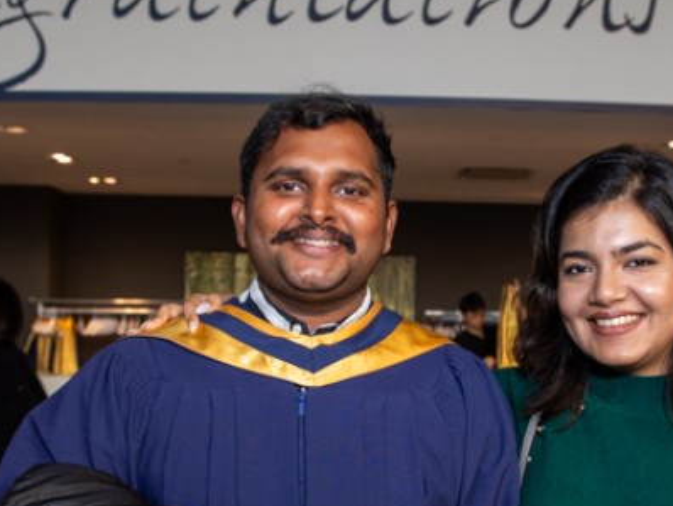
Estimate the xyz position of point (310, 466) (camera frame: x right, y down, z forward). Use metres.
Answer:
(-0.04, 0.33, 1.63)

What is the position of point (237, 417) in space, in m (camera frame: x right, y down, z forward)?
(-0.15, 0.26, 1.66)

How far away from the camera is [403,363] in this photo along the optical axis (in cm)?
173

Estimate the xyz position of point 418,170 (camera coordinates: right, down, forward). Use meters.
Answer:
(0.65, -0.66, 8.46)

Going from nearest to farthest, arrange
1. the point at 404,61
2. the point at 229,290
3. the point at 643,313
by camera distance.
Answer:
the point at 643,313
the point at 404,61
the point at 229,290

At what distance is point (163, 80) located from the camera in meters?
4.97

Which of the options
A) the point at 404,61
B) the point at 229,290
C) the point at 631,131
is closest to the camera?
the point at 404,61

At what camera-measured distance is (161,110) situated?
20.2 feet

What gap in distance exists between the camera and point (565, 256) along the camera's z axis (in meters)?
1.67

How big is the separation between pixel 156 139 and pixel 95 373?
18.7 feet

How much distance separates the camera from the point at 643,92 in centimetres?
479

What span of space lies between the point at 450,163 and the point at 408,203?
8.54ft

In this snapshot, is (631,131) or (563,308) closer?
(563,308)

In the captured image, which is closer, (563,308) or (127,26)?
(563,308)

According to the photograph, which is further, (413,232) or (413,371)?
(413,232)

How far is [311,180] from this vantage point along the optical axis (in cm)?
172

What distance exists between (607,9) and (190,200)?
6.56 metres

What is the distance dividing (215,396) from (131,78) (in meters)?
3.52

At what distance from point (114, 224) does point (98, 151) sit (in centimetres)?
281

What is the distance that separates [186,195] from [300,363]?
9.09 meters

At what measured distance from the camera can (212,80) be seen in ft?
16.2

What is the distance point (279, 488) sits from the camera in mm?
1633

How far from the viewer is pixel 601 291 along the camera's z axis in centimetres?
159
